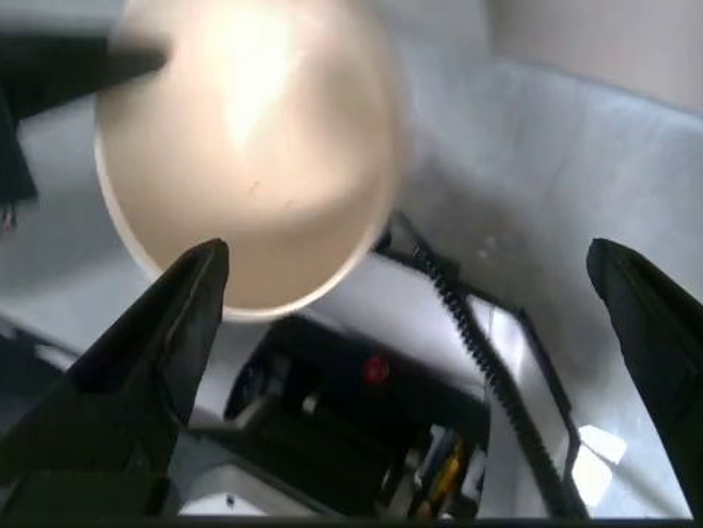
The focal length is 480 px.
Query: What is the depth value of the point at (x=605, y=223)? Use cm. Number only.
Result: 65.0
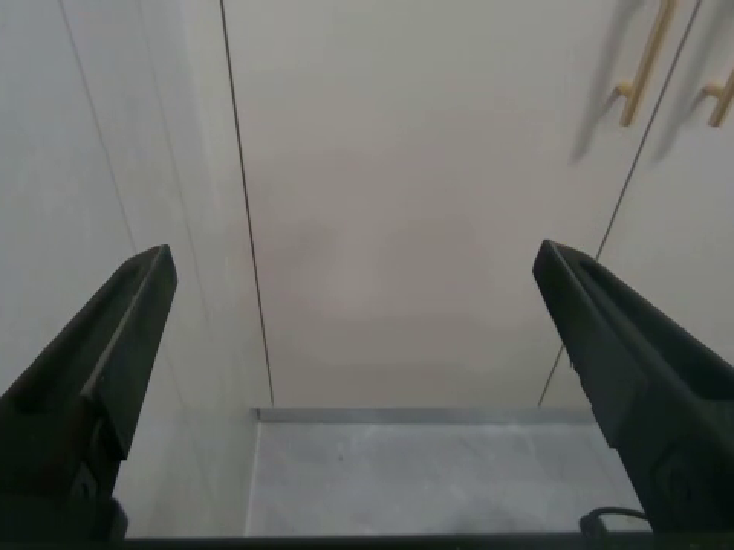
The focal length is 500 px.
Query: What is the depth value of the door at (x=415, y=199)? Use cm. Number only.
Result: 52.1
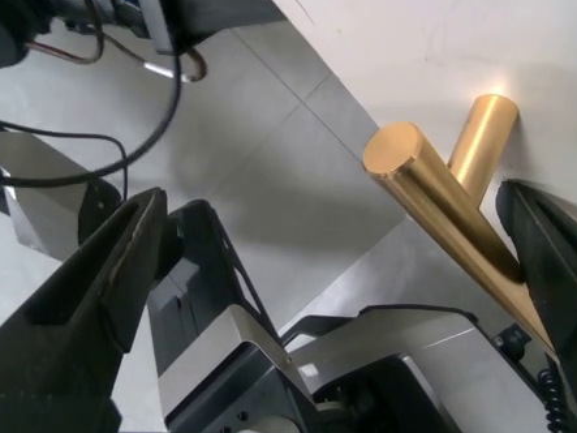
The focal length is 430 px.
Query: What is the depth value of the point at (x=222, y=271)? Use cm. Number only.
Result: 69.3
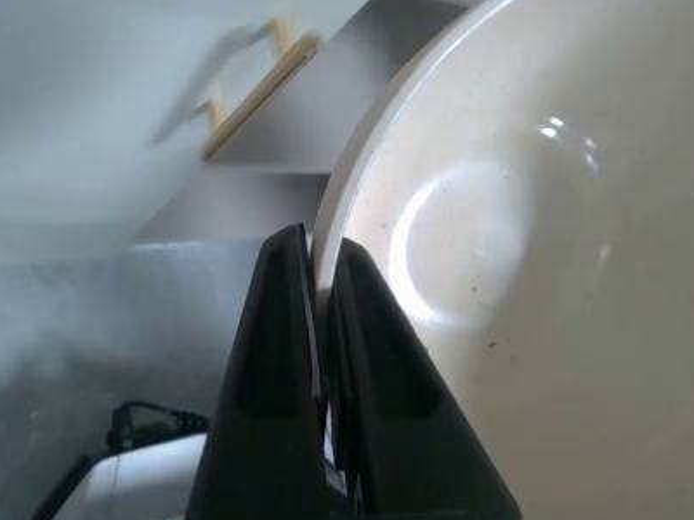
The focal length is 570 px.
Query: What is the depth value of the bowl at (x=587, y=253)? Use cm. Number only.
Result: 17.7
